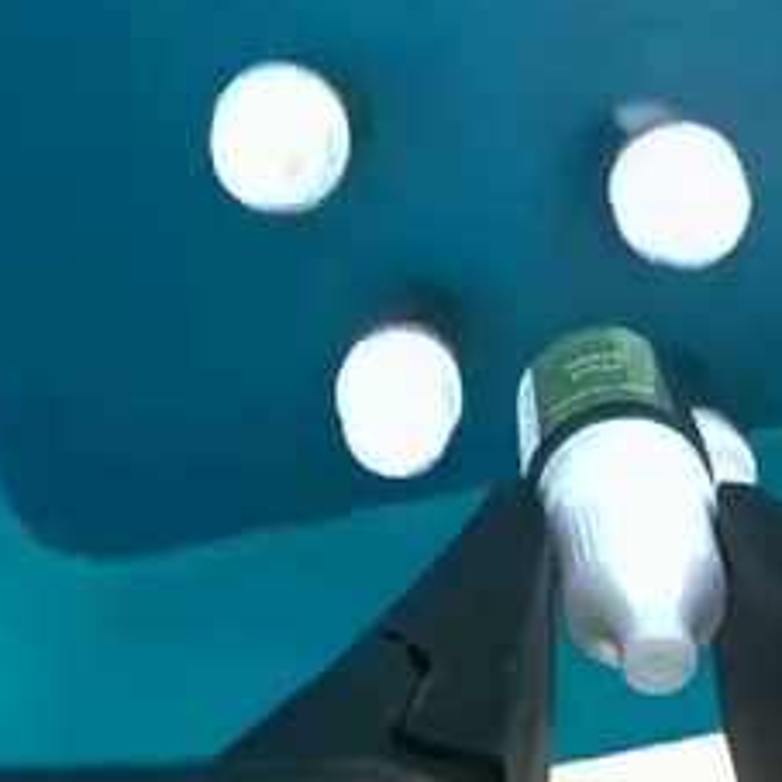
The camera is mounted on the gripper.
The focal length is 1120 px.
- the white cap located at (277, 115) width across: 0.7 inches
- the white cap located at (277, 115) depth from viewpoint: 5.7 inches
